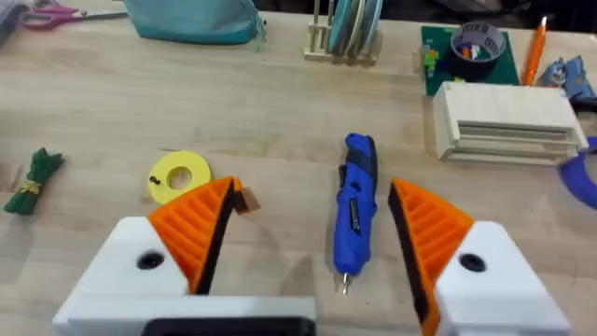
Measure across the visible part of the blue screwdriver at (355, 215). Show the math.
True size ≈ 19.8 cm
Opposite edges: (351, 276), (361, 135)
Size in pixels = sqrt((361 - 351)^2 + (276 - 135)^2) = 141 px
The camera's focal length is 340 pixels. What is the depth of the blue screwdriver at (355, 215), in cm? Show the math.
Depth = focal length * true size / size in pixels = 340 * 19.8 / 141 = 47.7 cm
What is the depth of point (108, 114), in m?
0.56
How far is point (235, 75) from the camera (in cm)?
59.6
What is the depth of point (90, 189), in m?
0.51
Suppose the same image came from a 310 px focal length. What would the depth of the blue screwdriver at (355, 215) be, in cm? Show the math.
Depth = focal length * true size / size in pixels = 310 * 19.8 / 141 = 43.5 cm
